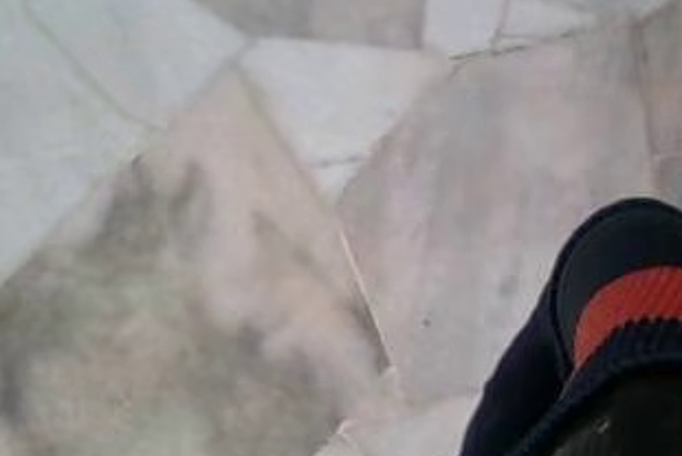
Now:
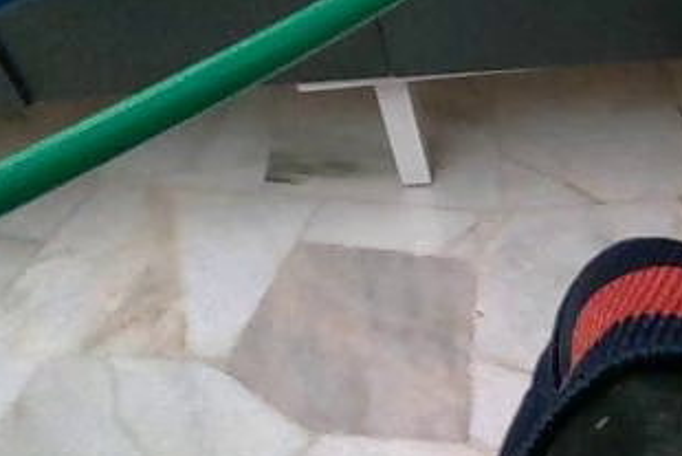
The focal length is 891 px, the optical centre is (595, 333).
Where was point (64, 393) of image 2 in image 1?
out of view
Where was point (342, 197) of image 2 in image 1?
out of view
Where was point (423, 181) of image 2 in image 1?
out of view
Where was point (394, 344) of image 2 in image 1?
out of view
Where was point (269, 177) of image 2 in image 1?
out of view
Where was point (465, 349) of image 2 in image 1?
out of view
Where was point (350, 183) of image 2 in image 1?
out of view
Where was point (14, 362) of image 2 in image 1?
out of view
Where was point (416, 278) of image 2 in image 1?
out of view
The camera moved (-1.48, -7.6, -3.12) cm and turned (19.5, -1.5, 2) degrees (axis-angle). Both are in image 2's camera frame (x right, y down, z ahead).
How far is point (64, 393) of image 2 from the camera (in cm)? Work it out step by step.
Same point in image 1: out of view, so can't triangulate
Depth ≈ 94.8 cm
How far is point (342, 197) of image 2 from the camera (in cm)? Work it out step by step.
Same point in image 1: out of view, so can't triangulate
Depth ≈ 111.7 cm
